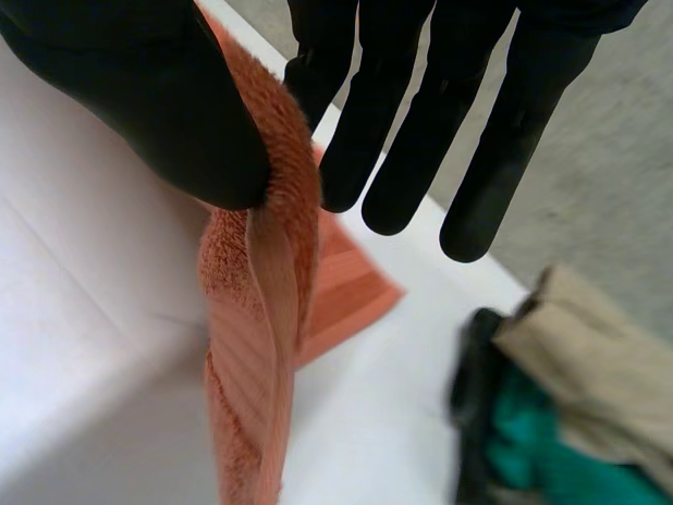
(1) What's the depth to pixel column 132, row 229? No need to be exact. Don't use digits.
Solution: two hundred ninety-seven millimetres
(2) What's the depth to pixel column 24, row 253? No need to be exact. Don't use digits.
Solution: two hundred forty-seven millimetres
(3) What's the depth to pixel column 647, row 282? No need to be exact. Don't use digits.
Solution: six hundred five millimetres
